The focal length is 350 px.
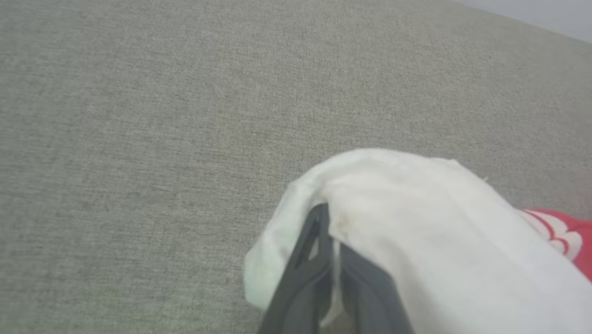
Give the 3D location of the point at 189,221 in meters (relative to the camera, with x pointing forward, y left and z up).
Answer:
(0.157, 0.046, -0.024)

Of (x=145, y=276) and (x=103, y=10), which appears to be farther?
(x=103, y=10)

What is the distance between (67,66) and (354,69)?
0.548ft

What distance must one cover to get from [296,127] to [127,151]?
84 millimetres

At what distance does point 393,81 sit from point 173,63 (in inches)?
5.52

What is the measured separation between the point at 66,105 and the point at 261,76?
3.97 inches

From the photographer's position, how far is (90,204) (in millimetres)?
157

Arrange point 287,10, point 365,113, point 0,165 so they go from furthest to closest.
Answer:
point 287,10 → point 365,113 → point 0,165

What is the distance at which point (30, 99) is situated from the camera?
18.7cm

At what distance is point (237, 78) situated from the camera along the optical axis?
0.710ft

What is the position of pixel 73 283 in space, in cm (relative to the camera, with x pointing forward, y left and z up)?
(13.8, 8.4, -4.4)

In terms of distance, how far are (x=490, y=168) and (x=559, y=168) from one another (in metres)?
0.060

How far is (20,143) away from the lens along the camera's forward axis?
0.560 ft

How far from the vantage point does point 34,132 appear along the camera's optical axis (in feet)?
0.574

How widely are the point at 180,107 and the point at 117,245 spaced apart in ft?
0.262

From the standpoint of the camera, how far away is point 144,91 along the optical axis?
0.199 m

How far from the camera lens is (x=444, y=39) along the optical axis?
29.7 centimetres

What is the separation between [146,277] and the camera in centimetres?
14.2

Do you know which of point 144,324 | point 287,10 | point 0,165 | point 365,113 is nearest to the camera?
point 144,324

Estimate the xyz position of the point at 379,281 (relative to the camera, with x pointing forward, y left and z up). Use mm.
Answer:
(71, -18, -24)

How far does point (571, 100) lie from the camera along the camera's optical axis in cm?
27.1

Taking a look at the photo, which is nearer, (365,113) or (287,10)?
(365,113)

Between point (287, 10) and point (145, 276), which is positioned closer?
point (145, 276)
